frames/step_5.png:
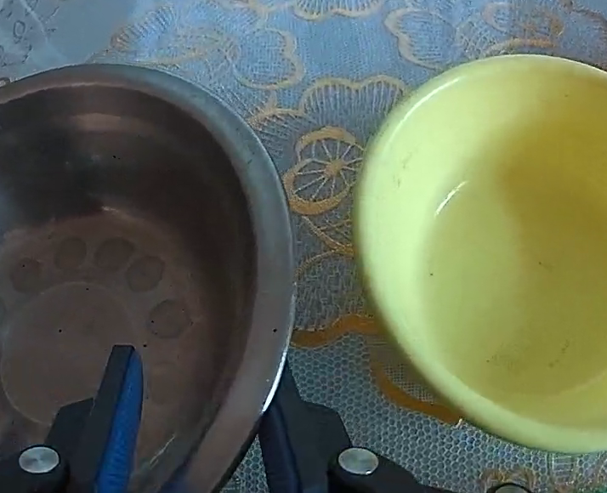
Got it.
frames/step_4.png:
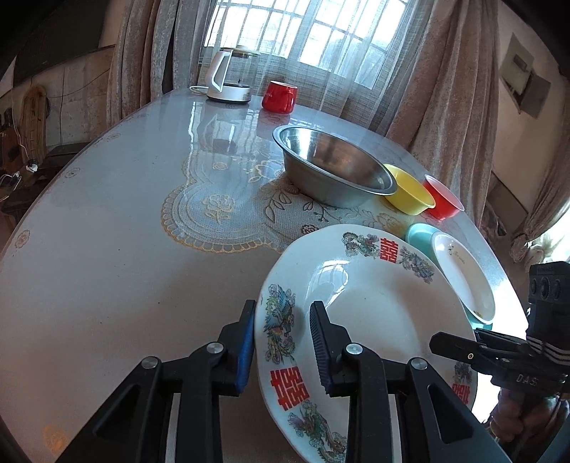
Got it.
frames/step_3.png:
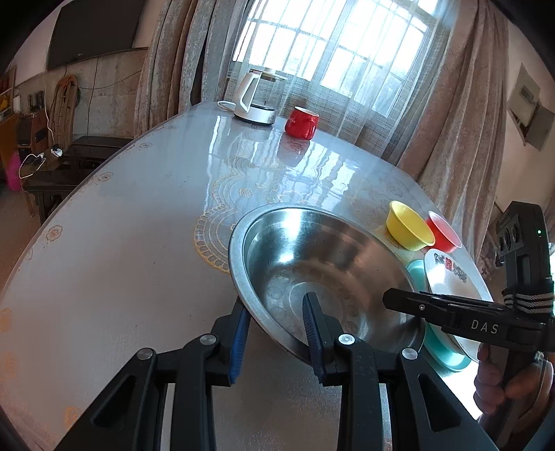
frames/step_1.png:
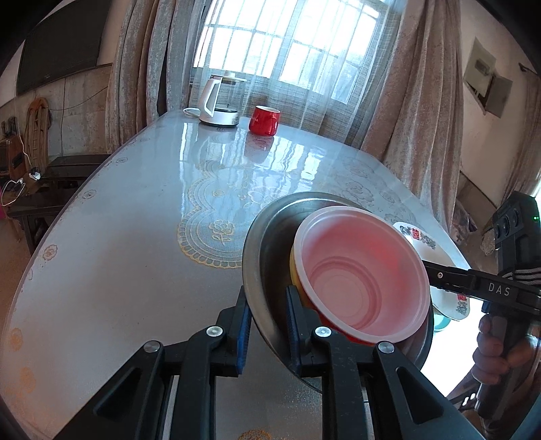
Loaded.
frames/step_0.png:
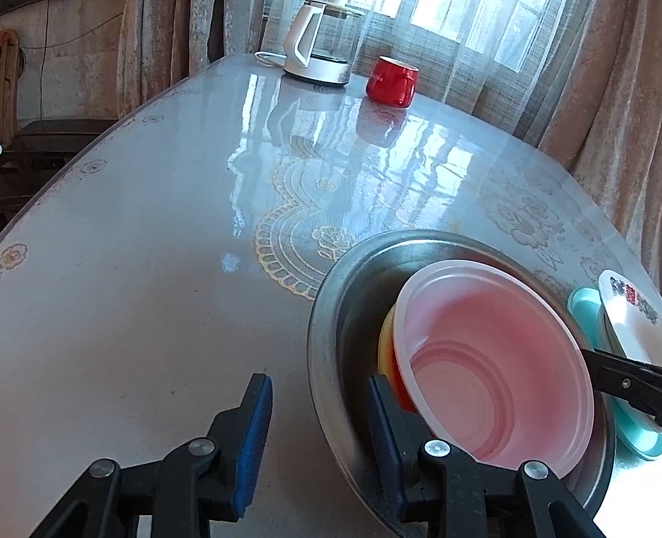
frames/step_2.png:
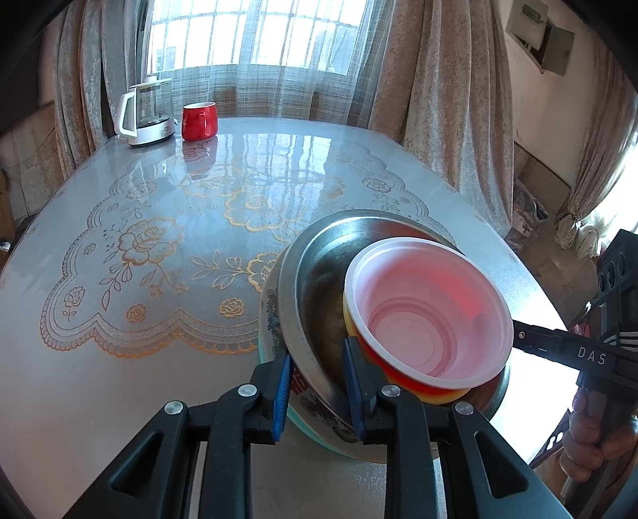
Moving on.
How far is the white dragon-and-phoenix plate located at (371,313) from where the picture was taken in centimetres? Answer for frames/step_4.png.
16.2 cm

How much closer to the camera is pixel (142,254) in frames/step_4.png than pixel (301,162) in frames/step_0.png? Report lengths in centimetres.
17.5 cm

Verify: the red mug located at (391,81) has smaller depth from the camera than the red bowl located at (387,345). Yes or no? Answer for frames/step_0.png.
no

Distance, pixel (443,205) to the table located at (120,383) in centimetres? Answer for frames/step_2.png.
56.4 cm

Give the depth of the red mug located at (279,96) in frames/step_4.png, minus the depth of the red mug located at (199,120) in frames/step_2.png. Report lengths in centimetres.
6.2 cm

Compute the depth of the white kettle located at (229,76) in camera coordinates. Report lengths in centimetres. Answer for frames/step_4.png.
74.7 cm

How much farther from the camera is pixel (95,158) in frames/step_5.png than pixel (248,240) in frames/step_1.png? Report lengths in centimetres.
4.1 cm

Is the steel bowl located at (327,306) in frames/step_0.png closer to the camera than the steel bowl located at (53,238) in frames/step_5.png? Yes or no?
yes

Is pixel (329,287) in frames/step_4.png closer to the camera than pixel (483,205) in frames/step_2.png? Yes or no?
yes

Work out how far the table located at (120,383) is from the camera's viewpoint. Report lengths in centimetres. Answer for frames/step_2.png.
13.3 cm

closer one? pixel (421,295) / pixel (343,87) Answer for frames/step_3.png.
pixel (421,295)

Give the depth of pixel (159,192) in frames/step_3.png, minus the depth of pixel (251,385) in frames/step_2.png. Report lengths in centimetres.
15.9 cm

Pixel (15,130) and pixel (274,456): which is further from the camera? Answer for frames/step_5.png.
pixel (15,130)

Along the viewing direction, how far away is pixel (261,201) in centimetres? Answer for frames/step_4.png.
22.9 cm

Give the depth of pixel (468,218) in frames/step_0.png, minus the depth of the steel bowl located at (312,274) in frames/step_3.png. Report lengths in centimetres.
13.4 cm

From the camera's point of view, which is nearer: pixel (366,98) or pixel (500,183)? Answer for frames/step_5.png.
pixel (500,183)

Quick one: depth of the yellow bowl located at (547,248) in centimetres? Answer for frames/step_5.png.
16.5 cm

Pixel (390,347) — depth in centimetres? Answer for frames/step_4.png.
14.8 cm

